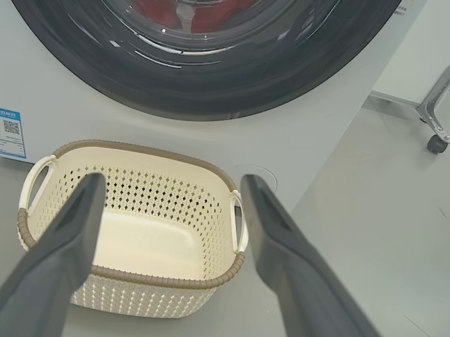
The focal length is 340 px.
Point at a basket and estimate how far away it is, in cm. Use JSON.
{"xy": [171, 244], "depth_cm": 60.0}
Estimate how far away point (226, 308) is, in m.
0.54
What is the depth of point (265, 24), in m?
0.44
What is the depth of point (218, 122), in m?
0.54
